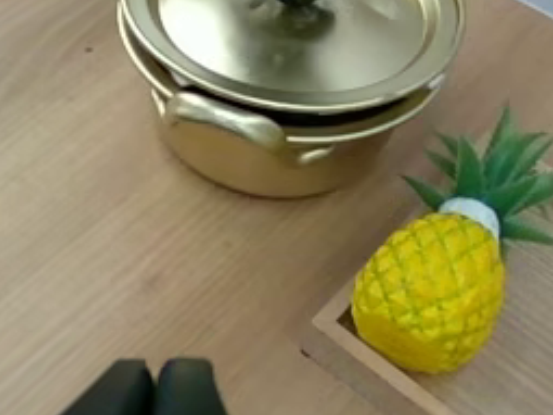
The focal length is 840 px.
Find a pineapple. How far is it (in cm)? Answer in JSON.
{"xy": [430, 290], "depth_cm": 32.8}
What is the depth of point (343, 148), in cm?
39.2
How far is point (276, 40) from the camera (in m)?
0.399
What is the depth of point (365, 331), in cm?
35.3
